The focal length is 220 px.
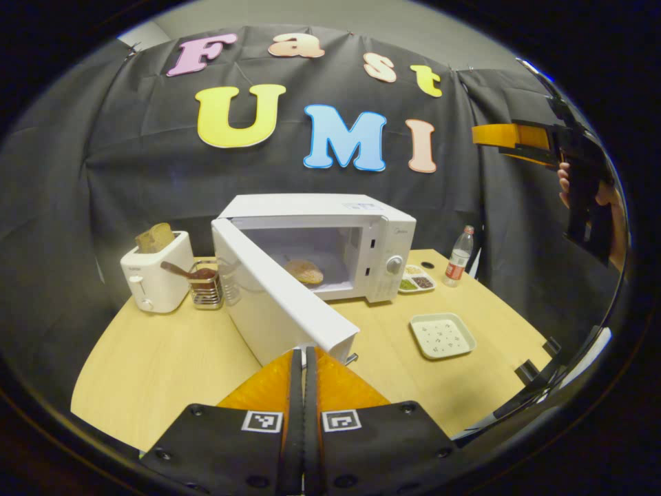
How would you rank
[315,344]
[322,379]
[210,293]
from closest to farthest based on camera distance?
[322,379] → [315,344] → [210,293]

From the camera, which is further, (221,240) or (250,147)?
(250,147)

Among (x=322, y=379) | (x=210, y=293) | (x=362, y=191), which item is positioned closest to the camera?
(x=322, y=379)

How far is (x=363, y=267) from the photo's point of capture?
0.55 meters

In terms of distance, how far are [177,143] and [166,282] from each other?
0.55m

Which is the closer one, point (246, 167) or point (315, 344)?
point (315, 344)

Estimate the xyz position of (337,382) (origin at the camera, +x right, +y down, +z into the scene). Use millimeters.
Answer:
(6, 78, 93)

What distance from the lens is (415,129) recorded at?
2.660ft

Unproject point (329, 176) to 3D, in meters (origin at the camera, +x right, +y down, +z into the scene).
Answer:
(0.002, -0.311, 0.799)

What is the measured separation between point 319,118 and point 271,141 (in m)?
0.21

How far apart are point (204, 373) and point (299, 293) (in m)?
0.33

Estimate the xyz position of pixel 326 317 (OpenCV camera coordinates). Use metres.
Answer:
(-0.002, 0.058, 0.154)

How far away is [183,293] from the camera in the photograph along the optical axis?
49.4 cm

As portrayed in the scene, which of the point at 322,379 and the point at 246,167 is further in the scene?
the point at 246,167

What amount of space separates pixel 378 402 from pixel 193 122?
890mm

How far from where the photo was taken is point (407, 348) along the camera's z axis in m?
0.43

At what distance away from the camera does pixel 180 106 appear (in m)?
0.49

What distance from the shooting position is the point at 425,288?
664mm

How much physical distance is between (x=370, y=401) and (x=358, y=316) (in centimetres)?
47.6

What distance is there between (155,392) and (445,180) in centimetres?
133.8

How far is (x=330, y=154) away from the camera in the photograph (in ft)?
2.52

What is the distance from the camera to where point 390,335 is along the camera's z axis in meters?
0.47

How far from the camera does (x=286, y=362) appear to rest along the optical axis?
11.4 centimetres
